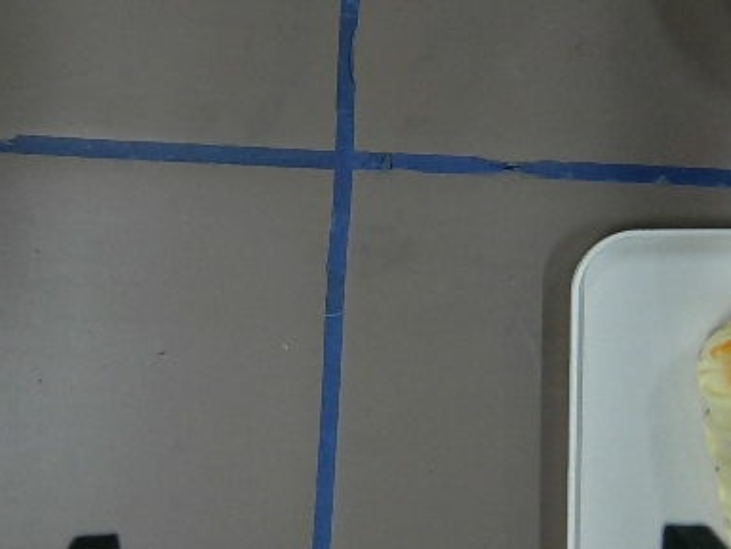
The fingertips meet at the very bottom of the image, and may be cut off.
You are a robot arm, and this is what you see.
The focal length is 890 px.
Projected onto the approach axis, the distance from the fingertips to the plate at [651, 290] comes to 333 millimetres.
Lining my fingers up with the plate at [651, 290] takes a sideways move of 171 millimetres right.
